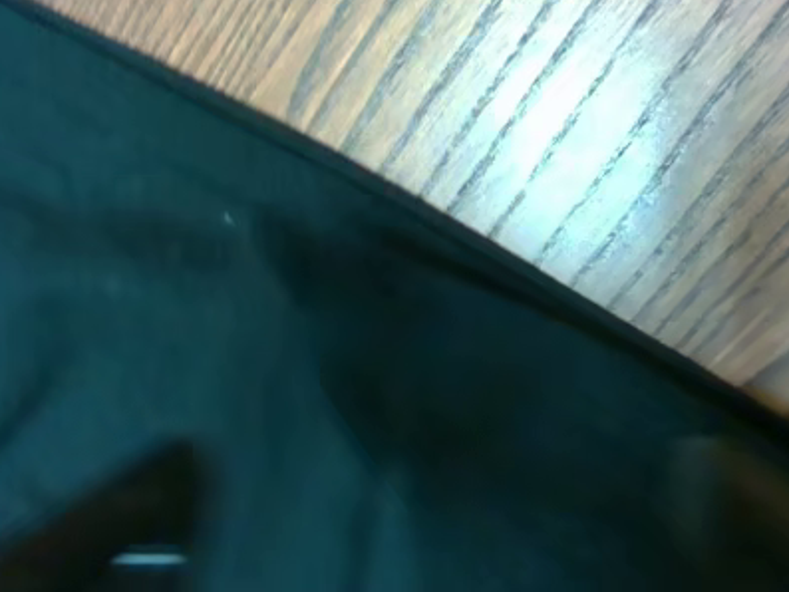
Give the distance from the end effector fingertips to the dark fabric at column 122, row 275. 12.9 cm
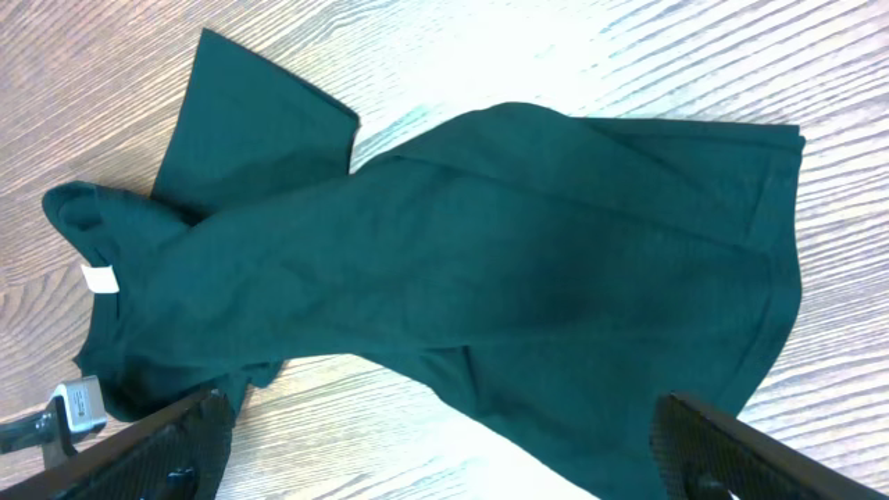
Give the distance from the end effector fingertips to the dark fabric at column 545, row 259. 26.7 cm
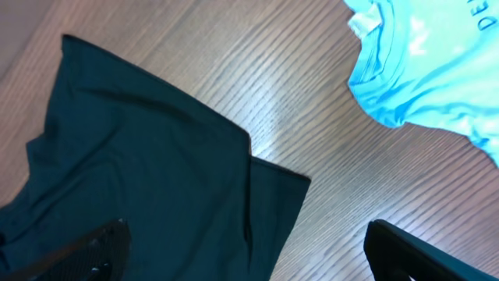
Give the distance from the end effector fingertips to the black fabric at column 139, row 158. 32.8 cm
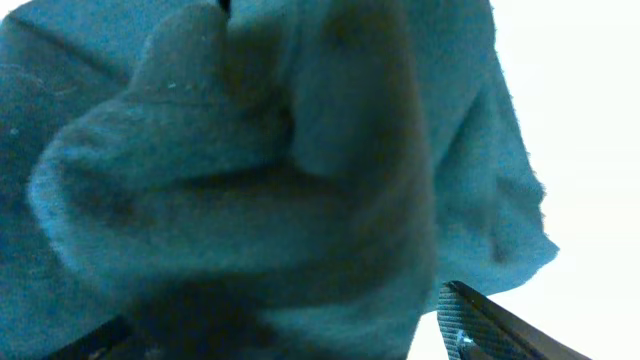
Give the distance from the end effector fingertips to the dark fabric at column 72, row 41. 12.7 cm
